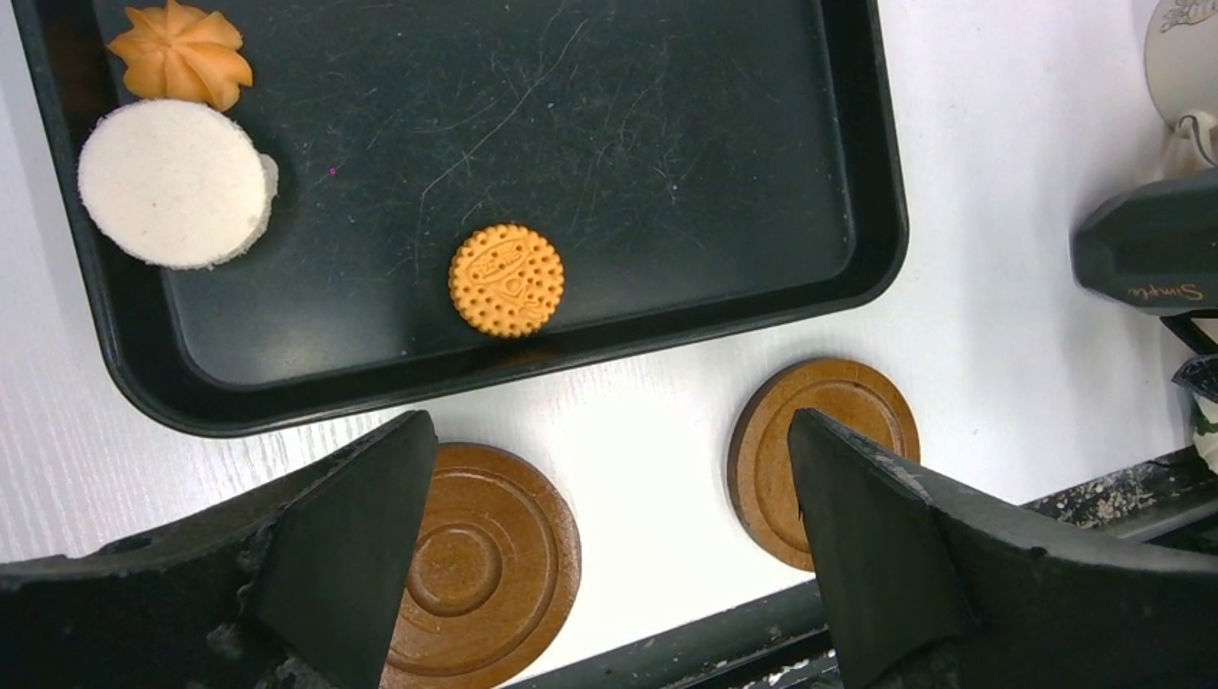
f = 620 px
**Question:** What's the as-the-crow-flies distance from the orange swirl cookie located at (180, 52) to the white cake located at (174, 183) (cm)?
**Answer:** 5.4

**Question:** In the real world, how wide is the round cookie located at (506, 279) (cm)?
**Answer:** 4.8

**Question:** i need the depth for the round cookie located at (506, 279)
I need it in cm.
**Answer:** 26.3

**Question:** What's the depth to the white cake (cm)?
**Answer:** 21.0

